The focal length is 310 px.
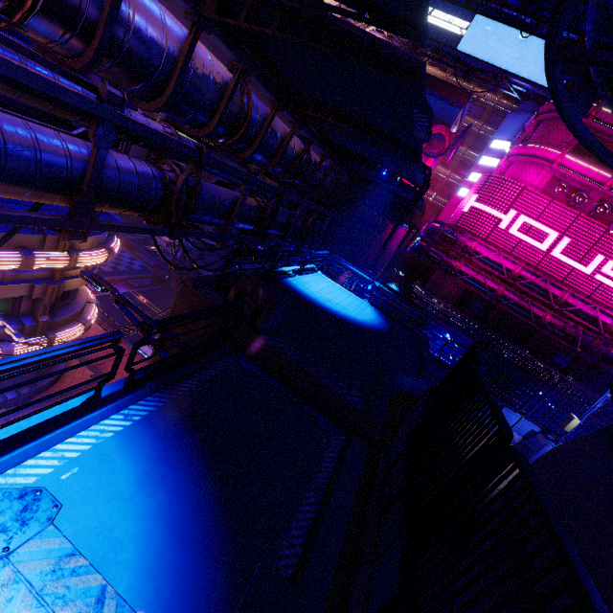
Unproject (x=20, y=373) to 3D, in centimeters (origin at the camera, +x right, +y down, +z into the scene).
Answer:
(-280, 65, 300)

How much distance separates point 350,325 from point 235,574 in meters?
8.61

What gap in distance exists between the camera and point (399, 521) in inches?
156

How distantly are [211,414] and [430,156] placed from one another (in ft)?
149

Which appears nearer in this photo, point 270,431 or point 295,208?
point 270,431

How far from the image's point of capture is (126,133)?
271 inches

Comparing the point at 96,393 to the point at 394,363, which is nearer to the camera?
the point at 96,393

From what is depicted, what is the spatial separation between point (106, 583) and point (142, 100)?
26.8 feet

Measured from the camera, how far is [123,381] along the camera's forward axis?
15.9 ft

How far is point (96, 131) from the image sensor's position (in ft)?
17.7

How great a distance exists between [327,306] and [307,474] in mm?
7295

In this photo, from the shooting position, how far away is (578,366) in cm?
3384

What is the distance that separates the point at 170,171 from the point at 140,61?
8.67ft

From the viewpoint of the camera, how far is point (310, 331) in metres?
9.02

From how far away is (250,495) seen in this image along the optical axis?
14.6 ft

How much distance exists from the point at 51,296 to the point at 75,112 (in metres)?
11.7

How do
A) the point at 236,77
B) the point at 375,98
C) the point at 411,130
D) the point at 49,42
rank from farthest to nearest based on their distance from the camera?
1. the point at 236,77
2. the point at 411,130
3. the point at 375,98
4. the point at 49,42

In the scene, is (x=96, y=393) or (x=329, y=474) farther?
(x=329, y=474)

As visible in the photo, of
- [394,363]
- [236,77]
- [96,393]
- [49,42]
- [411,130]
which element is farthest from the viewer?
[394,363]

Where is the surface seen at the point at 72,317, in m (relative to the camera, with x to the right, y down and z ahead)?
(-12.69, 0.60, 16.61)

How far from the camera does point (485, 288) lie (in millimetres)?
32938

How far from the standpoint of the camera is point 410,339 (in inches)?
554

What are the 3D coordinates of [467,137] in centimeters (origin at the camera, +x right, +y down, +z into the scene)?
(3066, -3211, 5822)
